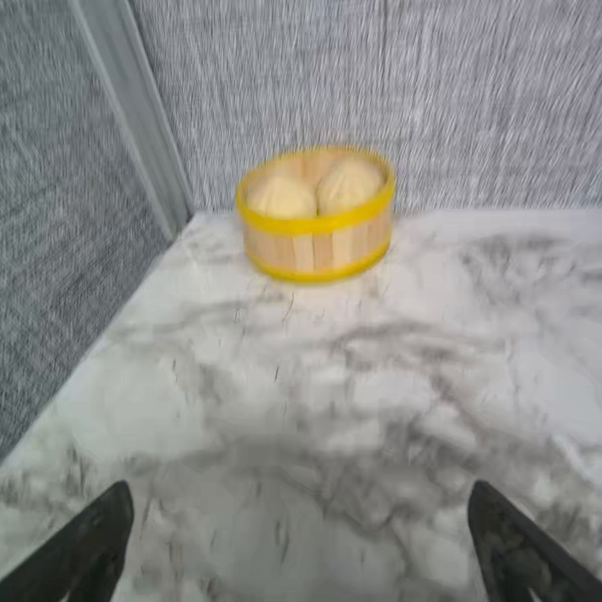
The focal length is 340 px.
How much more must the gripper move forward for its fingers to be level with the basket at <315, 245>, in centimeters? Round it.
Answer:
22 centimeters
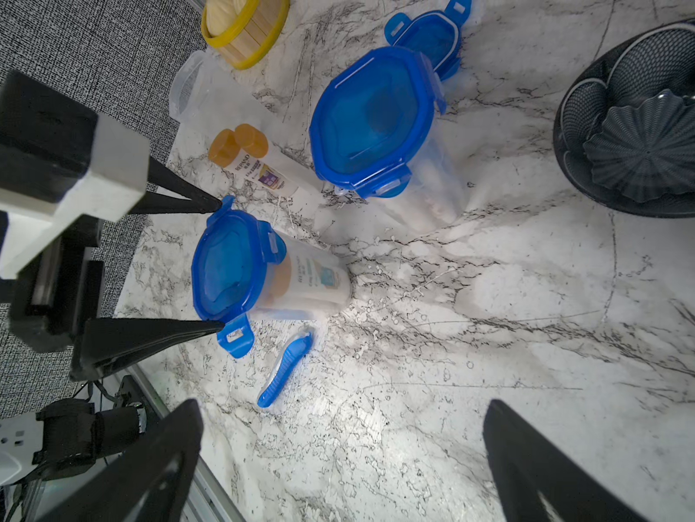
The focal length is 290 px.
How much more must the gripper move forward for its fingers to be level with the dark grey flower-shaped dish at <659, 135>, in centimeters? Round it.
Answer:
16 centimeters
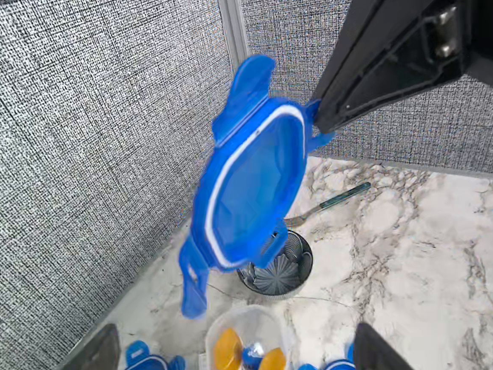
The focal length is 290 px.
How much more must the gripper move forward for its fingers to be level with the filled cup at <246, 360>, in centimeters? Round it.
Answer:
9 centimeters
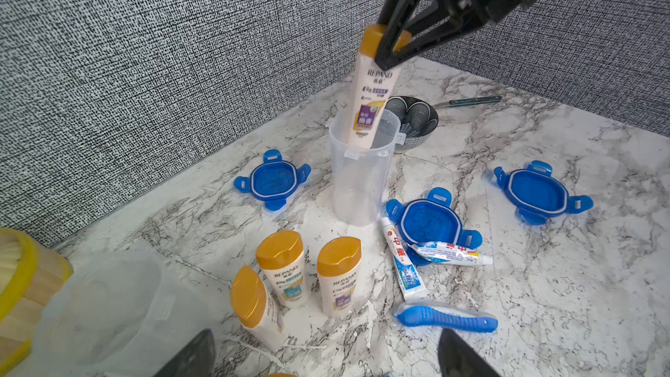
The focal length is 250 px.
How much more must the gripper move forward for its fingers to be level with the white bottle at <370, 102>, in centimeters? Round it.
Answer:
19 centimeters
